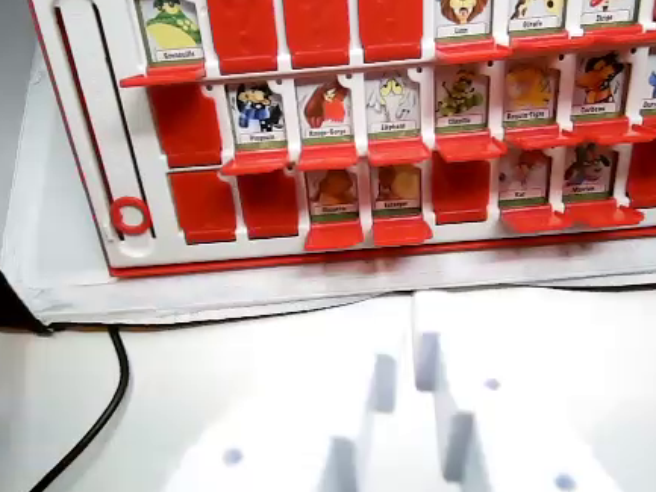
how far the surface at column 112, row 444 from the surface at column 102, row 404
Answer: 21 mm
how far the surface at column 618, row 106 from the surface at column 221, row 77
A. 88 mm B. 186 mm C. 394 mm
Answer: B
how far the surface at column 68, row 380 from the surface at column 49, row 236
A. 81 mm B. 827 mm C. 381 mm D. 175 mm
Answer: A
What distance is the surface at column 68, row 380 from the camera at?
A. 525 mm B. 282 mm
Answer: B
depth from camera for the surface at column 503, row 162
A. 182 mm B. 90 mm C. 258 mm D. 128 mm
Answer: C
